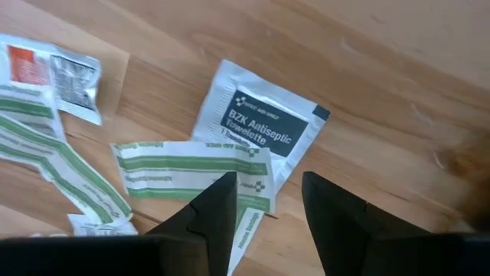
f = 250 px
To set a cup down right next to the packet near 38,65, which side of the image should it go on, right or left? left
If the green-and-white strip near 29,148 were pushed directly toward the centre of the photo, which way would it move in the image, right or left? right
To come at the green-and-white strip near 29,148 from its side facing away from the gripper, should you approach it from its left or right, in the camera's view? left
